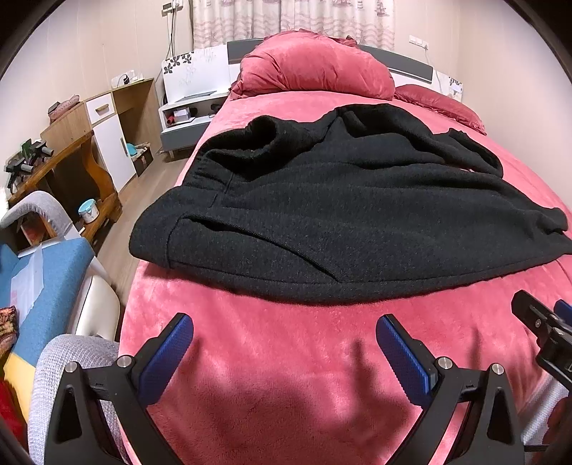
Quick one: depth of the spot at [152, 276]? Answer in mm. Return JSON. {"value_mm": 185}
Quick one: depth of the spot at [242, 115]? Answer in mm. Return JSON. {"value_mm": 558}
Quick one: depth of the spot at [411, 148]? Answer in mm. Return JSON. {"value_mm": 307}
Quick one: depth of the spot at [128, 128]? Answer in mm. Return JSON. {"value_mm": 1541}
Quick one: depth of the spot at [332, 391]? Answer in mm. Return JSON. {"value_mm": 116}
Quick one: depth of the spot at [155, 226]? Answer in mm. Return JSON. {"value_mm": 166}
